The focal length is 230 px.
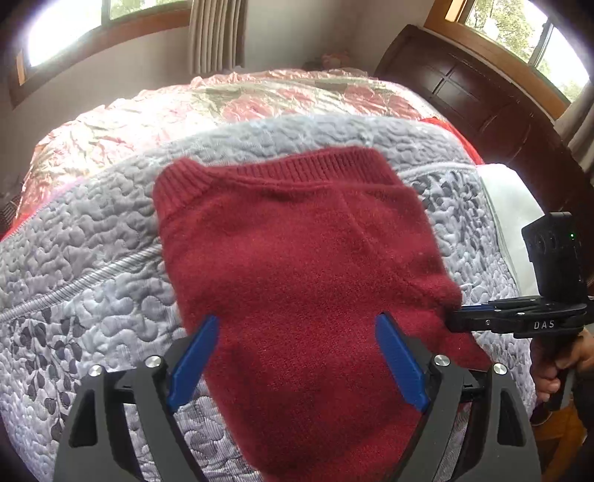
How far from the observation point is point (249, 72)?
1.159 m

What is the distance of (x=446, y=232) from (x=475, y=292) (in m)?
0.089

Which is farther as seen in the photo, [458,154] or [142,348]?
[458,154]

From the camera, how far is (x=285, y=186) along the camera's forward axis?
190 millimetres

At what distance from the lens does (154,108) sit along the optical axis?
2.079 feet

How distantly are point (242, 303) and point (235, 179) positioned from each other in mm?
102

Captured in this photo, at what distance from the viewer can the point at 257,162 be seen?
20.8 cm

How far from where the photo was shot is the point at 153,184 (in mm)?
199

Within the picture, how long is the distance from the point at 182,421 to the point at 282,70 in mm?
1290

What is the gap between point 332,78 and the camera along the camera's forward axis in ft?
2.868

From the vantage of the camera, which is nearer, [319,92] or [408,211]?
[408,211]

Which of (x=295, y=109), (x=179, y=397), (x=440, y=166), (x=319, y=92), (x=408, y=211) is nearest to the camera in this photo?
(x=179, y=397)

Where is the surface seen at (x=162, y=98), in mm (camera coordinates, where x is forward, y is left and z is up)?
(666, 566, 646)

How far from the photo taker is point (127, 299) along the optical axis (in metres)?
0.160

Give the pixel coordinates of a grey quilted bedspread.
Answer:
[92, 237]

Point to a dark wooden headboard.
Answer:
(472, 85)

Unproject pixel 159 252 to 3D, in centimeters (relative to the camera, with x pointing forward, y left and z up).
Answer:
(18.1, 12.5, 0.0)

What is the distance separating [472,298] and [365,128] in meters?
0.267

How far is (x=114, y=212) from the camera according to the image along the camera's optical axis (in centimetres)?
18.1
